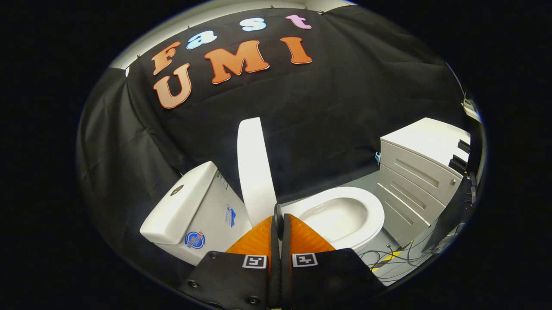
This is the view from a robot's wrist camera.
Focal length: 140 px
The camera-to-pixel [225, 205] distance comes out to forty centimetres.
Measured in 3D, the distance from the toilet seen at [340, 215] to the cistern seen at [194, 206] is sixty centimetres.
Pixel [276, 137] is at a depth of ninety-nine centimetres.
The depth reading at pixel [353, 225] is forty-nine centimetres.
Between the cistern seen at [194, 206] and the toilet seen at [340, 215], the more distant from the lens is the toilet.
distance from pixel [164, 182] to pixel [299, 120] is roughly one hundred eleven centimetres
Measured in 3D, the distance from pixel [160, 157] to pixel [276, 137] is eighty-nine centimetres.
